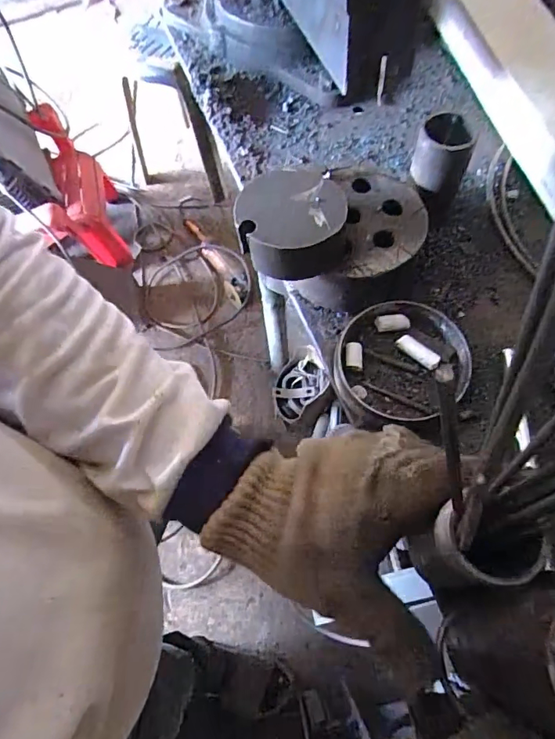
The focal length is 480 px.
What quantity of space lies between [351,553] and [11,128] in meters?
1.405

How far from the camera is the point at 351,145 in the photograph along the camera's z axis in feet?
1.442

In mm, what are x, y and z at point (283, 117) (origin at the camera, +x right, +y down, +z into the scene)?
(6, -246, 460)

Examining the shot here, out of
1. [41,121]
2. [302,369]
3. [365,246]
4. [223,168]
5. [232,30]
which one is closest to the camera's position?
[365,246]

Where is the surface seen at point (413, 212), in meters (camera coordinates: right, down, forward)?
(0.100, -0.115, 0.345)

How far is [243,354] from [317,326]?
3.238ft

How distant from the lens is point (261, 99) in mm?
473

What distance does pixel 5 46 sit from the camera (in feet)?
6.892

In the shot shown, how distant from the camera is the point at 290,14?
419 millimetres

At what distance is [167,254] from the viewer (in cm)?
150.9

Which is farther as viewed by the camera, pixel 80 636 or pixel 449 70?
pixel 449 70

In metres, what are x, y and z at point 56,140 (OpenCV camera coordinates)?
(-0.646, -0.672, 1.403)

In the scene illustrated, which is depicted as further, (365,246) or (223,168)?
(223,168)

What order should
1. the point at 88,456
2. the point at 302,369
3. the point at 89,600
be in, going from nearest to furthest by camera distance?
the point at 89,600
the point at 88,456
the point at 302,369

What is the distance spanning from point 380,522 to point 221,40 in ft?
1.594

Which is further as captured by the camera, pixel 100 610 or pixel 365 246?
pixel 365 246

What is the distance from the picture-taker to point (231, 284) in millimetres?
1399

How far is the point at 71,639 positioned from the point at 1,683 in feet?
0.093

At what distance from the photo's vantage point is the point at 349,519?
0.776 feet

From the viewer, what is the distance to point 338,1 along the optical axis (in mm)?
338

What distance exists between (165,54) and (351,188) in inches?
44.72

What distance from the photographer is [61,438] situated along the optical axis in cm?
26.4

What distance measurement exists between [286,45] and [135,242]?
1166mm
